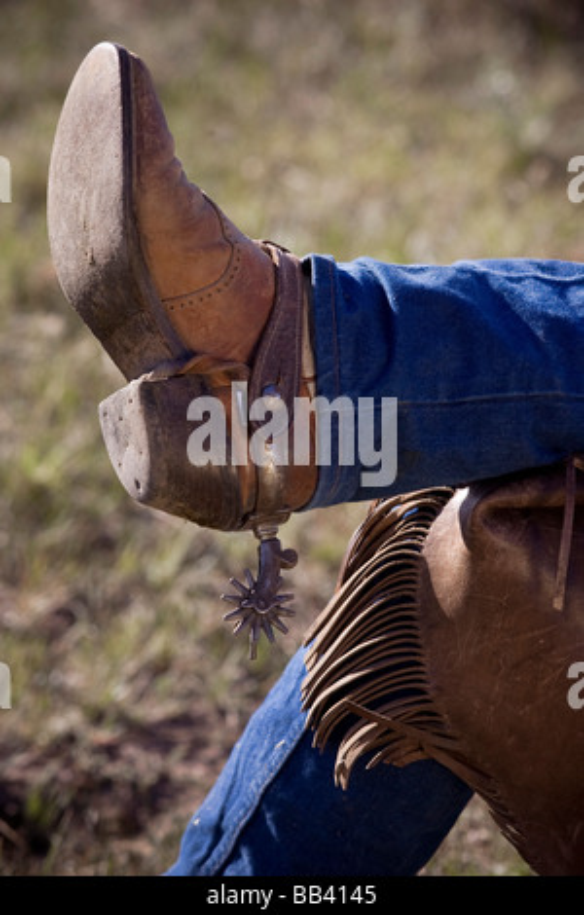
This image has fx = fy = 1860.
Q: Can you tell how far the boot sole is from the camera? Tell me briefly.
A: The boot sole sits about 102.7 centimeters away.
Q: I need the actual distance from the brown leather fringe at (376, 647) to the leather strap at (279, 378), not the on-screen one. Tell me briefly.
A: Somewhere around 18.2 centimeters.
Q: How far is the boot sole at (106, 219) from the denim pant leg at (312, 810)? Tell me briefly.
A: ~38.0 centimeters
